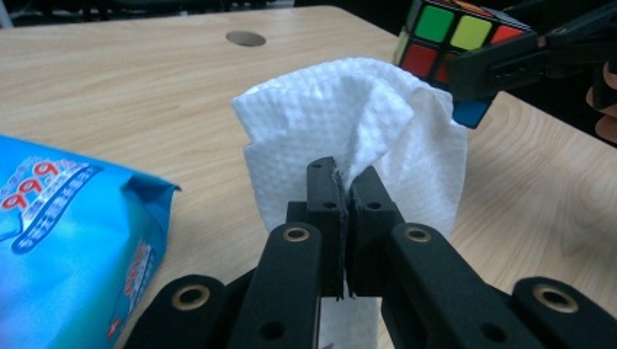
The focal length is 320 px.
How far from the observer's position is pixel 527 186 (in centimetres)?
27.6

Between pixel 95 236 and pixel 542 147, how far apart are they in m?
0.395

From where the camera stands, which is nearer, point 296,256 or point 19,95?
point 296,256

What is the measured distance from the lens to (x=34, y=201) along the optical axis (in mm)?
106

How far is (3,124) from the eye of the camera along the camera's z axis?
215mm

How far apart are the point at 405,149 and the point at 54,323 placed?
0.117 m

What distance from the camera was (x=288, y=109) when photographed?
9.7cm

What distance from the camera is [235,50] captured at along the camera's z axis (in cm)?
36.6

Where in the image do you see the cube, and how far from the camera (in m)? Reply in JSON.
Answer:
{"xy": [443, 35], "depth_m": 0.157}

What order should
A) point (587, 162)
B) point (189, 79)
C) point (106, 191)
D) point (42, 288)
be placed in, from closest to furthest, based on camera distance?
point (42, 288) < point (106, 191) < point (189, 79) < point (587, 162)

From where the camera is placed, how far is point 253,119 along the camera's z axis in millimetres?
102

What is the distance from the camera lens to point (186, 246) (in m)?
0.174

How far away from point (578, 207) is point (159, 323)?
1.098ft

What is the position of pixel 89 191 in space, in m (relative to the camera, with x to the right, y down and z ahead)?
(-0.078, 0.006, 0.112)

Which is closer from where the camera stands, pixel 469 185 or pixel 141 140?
pixel 141 140

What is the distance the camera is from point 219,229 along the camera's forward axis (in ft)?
0.612

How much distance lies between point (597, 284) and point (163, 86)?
0.366 m

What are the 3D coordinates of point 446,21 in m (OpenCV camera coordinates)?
(0.067, -0.075, 0.153)

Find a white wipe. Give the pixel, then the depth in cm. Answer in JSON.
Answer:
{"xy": [349, 122], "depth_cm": 9.7}
